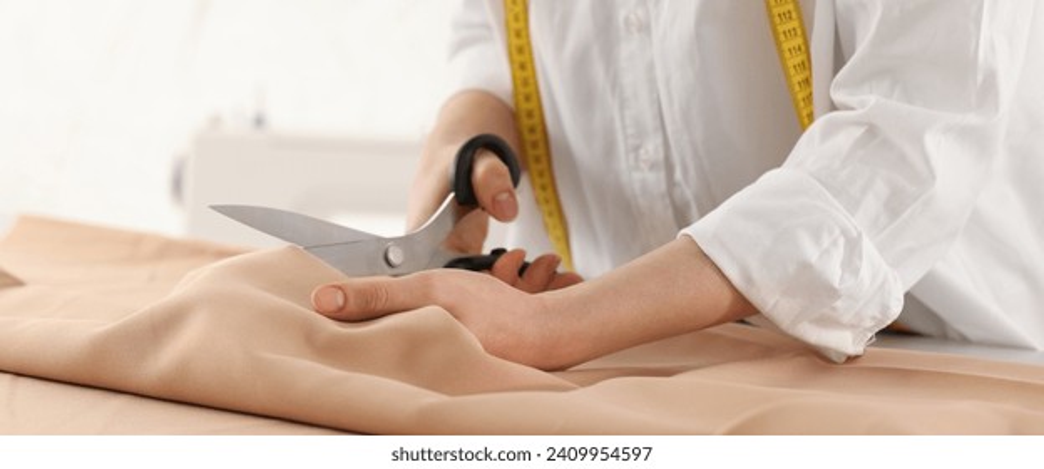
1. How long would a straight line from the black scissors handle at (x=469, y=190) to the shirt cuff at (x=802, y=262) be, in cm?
Around 31.3 cm.
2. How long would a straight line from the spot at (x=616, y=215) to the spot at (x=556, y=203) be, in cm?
Around 6.9 cm.
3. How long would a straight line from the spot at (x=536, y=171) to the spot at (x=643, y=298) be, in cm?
Around 44.1 cm.
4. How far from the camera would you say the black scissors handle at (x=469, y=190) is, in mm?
Around 1577 mm.
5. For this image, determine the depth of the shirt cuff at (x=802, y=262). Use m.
Around 1.349 m.
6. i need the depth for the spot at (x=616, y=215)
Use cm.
Around 171.1 cm.
